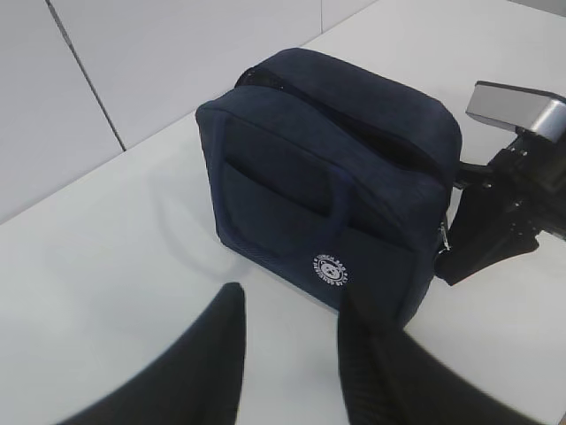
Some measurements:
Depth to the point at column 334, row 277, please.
388 mm
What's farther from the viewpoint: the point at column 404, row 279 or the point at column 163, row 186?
The point at column 163, row 186
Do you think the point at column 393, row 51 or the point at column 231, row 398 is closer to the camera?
The point at column 231, row 398
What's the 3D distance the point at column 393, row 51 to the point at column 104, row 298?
568 mm
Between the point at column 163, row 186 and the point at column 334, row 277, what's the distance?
283 mm
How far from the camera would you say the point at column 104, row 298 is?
464 mm
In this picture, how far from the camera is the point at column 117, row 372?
410 mm
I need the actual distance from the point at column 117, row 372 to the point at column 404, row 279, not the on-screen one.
277 mm
